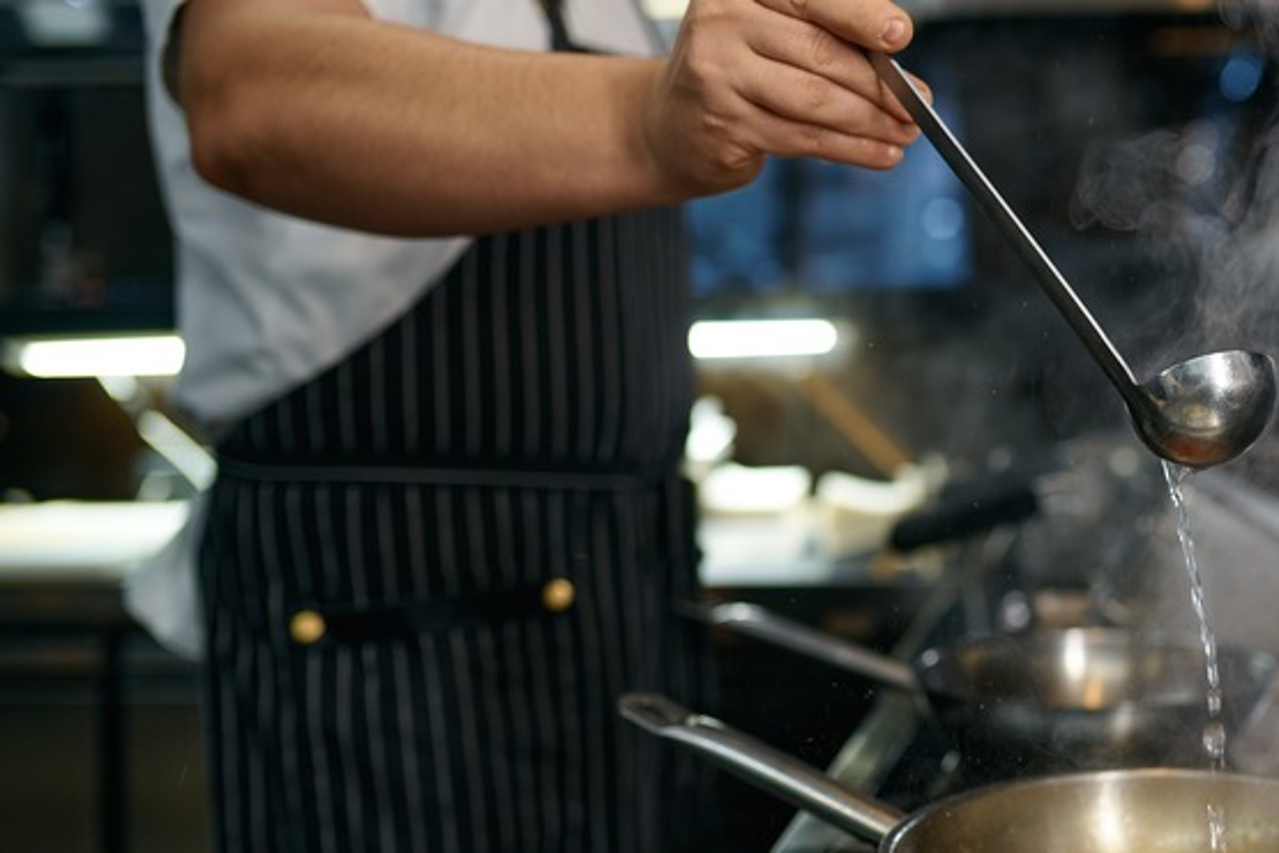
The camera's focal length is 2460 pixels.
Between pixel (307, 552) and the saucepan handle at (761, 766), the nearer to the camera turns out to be the saucepan handle at (761, 766).
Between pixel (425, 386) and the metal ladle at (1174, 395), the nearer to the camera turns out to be the metal ladle at (1174, 395).
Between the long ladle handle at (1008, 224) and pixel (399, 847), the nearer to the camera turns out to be the long ladle handle at (1008, 224).
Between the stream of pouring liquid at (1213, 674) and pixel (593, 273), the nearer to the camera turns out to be the stream of pouring liquid at (1213, 674).
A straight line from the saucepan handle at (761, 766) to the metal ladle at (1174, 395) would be 26.9 centimetres long.
